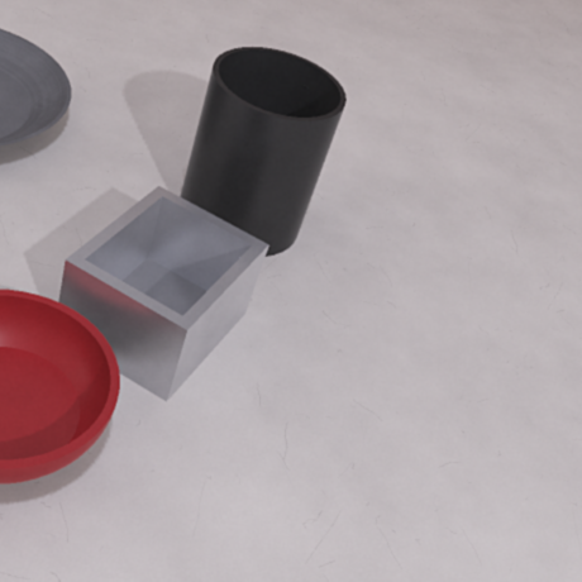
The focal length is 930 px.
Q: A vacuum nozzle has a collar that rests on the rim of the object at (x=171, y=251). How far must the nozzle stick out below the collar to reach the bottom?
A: Approx. 0.04 m.
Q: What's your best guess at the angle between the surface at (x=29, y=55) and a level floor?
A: Approx. 34 deg.
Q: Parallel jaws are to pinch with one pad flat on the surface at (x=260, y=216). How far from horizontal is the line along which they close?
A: Approx. 0 deg.
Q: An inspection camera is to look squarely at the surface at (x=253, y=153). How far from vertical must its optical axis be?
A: Approx. 90 deg.
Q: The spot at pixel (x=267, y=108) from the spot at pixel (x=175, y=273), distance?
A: Approx. 0.12 m.
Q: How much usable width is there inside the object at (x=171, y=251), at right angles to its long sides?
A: Approx. 0.05 m.
